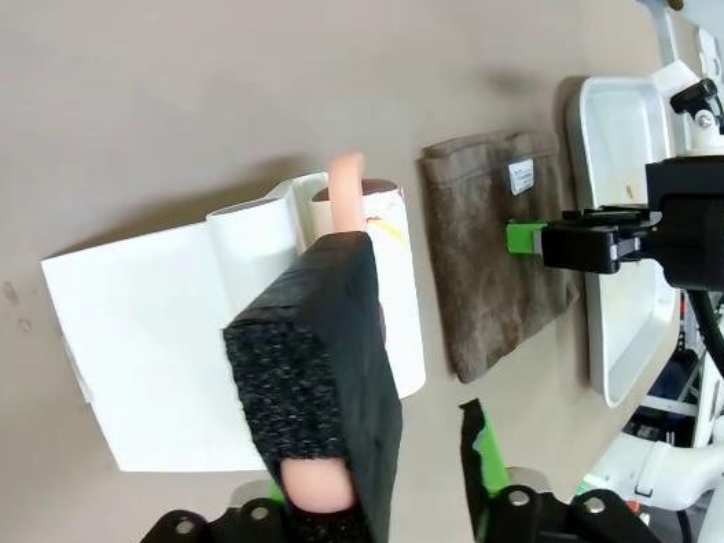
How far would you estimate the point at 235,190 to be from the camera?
23.2 centimetres

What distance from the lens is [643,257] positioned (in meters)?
0.290

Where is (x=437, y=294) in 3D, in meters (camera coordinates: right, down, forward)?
(0.050, 0.015, 0.331)

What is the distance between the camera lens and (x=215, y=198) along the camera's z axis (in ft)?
0.741

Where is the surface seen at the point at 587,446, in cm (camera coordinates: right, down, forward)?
(27.5, 21.0, 54.0)

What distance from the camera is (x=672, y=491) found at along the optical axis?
2.154 feet

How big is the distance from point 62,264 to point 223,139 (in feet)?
0.313

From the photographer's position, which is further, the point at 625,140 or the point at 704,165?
the point at 625,140

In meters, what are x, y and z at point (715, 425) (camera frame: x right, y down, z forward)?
(1.609, 0.684, 1.792)

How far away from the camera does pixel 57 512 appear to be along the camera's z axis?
0.593 ft

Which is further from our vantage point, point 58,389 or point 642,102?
point 642,102

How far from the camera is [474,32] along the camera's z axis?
0.341 m

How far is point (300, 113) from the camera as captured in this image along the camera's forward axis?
0.827ft

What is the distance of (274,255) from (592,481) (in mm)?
837

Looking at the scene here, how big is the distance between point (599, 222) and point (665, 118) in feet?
1.389

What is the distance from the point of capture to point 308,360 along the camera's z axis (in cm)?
9.1

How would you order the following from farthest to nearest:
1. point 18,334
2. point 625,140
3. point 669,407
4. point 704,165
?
point 669,407
point 625,140
point 704,165
point 18,334

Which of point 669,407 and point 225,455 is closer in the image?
point 225,455

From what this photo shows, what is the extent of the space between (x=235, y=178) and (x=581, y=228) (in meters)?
0.214

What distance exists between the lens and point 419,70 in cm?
30.7

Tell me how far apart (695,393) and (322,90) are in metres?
2.191

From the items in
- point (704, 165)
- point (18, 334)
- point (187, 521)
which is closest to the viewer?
point (187, 521)

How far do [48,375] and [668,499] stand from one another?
87.1cm
